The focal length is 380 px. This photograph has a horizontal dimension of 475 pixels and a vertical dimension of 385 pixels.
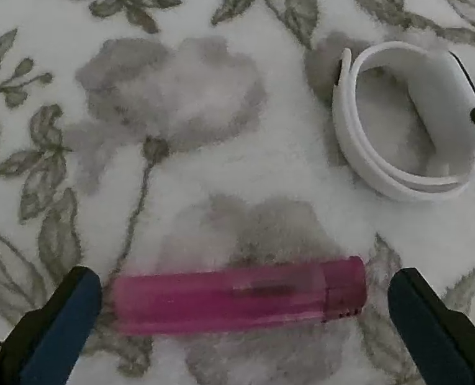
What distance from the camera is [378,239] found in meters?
0.125

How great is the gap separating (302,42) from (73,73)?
8.7 cm

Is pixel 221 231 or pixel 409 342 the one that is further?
pixel 221 231

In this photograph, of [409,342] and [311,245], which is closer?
[409,342]

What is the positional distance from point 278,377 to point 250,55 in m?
0.114

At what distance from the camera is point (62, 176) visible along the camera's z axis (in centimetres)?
12.4

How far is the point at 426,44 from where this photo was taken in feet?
0.435

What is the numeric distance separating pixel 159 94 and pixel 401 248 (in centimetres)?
10.1

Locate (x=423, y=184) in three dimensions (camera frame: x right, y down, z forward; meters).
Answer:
(0.058, -0.002, 0.110)

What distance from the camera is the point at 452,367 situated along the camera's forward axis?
7.3 cm

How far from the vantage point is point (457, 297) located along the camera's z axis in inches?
4.90

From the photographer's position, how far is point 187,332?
11.9 cm

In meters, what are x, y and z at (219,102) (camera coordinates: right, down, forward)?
(-0.006, -0.031, 0.129)

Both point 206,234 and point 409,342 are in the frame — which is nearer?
point 409,342

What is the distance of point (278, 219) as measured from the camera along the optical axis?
125mm

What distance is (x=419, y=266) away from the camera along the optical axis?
12.5 centimetres

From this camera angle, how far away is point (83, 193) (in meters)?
0.123

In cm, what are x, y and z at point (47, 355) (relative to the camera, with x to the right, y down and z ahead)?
(-4.6, 4.1, 7.9)

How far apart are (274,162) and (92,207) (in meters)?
0.063

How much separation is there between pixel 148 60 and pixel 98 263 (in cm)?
7.4
